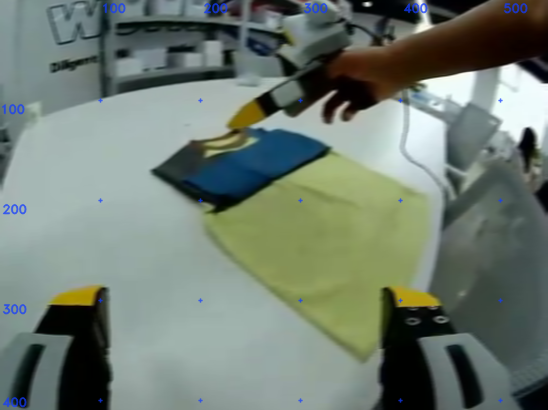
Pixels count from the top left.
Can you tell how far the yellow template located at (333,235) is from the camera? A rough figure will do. It's about 298 mm away.
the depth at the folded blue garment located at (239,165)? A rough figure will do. Around 391 mm.
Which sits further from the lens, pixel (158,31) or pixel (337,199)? Pixel (158,31) is the farther one.
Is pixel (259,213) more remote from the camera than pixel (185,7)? no
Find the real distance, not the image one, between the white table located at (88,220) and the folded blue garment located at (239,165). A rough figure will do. The distance is about 254 mm.
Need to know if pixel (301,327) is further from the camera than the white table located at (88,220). no
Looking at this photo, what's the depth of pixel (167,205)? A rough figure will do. Depth: 293 mm.
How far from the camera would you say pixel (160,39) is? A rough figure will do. Estimated at 1978 mm.
